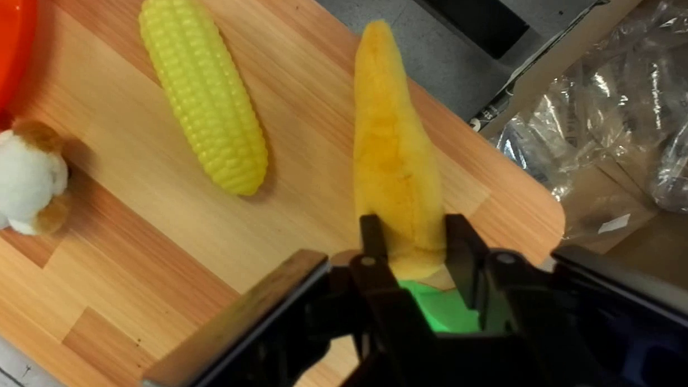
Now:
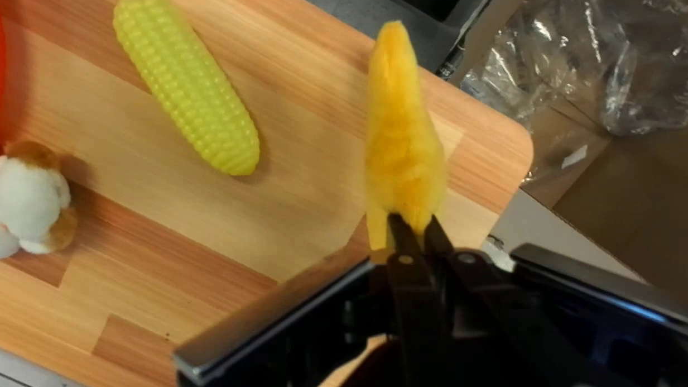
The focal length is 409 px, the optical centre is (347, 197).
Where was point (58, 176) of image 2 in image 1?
[58, 160]
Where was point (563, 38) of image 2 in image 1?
[623, 97]
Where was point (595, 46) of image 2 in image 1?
[656, 111]
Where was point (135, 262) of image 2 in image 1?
[121, 259]
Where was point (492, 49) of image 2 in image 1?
[544, 96]
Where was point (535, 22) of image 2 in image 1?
[596, 75]
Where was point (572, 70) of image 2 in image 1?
[627, 131]
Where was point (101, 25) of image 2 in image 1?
[133, 16]
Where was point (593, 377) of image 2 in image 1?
on the gripper
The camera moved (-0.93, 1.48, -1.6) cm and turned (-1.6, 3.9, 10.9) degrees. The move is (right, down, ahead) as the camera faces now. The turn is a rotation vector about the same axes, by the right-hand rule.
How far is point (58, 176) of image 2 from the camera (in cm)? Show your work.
In image 1: (58, 160)
Lens distortion: small
Corrected for the turn = (58, 160) rotated by (1.6, -3.9, -10.9) degrees = (11, 207)
Shift in x = 11 - 58 = -47 px
Pixels from centre = 11 - 347 = -336 px
Depth = (focal length × move right - pixels from centre × move ahead) / shift = (409 × (-0.93) - (-336) × (-1.6)) / (-47) = (-380.37 - 537.6) / (-47) = -917.97 / (-47) = 19.5 cm
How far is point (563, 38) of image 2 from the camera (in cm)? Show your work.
In image 1: (623, 97)
Lens distortion: small
Corrected for the turn = (623, 97) rotated by (1.6, -3.9, -10.9) degrees = (563, 43)
Shift in y = 43 - 38 = 5 px, too small to triangulate
Depth ≈ 72.2 cm
